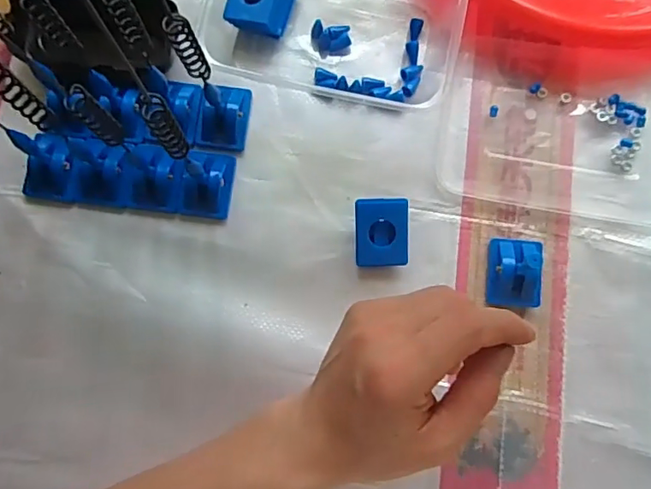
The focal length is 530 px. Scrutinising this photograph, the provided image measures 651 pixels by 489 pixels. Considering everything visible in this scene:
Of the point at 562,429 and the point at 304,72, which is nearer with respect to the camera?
the point at 562,429

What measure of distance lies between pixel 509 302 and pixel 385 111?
155 millimetres

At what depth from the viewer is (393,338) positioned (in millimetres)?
241

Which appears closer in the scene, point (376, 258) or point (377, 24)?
point (376, 258)

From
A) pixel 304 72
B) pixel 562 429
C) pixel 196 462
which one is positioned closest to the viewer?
pixel 196 462

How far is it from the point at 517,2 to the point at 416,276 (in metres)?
0.216

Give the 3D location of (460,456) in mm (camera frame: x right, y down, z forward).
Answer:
(87, 137, 340)

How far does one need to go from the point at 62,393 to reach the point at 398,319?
22.9 cm

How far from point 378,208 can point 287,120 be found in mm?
93

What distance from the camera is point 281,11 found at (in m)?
0.370

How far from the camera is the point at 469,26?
387 millimetres

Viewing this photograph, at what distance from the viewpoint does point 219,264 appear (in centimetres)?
35.4

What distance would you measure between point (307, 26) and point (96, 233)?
208mm

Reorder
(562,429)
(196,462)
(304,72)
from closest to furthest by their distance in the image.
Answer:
(196,462)
(562,429)
(304,72)

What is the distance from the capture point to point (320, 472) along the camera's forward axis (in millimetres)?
265

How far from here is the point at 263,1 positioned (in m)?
0.362

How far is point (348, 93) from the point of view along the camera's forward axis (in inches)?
14.43

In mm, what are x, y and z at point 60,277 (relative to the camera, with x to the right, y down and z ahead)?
(-176, 22, 351)

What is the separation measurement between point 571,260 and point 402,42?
19.2 centimetres

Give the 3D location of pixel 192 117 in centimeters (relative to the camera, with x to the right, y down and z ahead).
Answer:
(-9.0, -8.7, 36.2)

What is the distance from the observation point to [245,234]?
35.7 cm

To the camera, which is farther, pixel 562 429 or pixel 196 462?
pixel 562 429

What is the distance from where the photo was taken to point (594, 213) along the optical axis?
0.367 metres
